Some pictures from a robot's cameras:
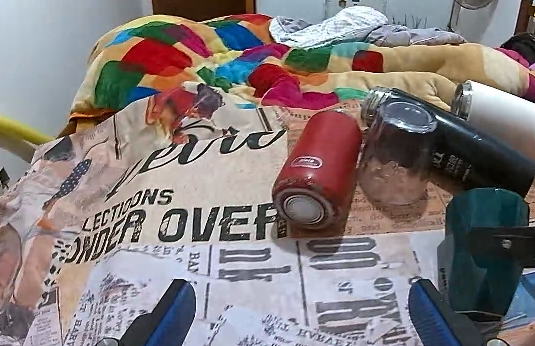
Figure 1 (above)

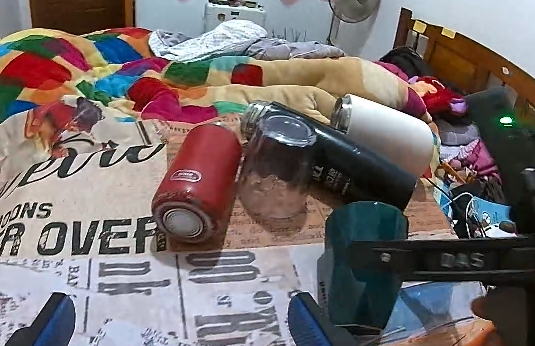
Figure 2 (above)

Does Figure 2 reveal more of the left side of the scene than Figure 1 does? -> no
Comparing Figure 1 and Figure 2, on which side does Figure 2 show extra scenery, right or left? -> right
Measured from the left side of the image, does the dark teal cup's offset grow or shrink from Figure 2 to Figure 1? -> grow
